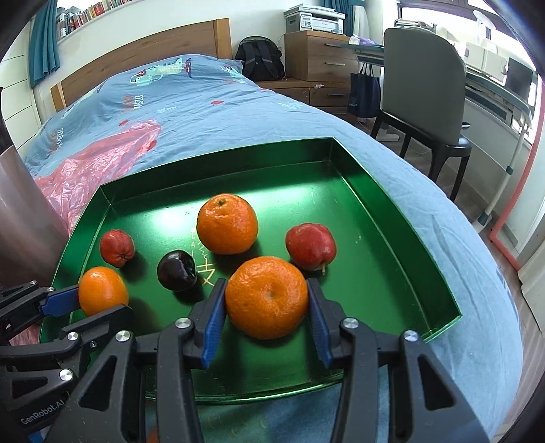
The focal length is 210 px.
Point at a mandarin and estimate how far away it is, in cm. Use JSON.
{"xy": [265, 292], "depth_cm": 9.6}
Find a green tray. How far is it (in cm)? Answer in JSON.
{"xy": [383, 276], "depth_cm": 13.4}
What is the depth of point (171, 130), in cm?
37.4
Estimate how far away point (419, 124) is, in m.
0.610
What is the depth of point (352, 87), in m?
1.114
